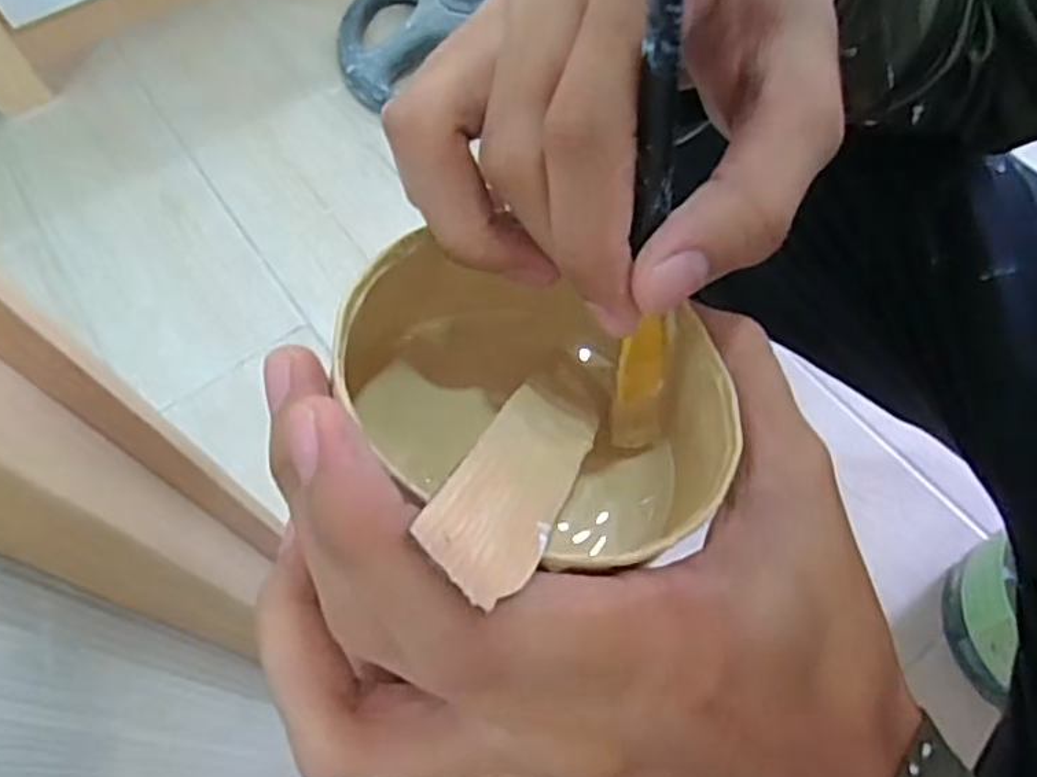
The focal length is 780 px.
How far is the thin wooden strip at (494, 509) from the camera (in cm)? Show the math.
Edge pixels: (592, 395), (448, 581)
Physical size ≈ 4.4 cm
Size in pixels = √((592 - 448)² + (581 - 395)²) = 235 px
Distance from the camera = focal length · physical size / size in pixels = 780 · 4.4 / 235 = 14.6 cm
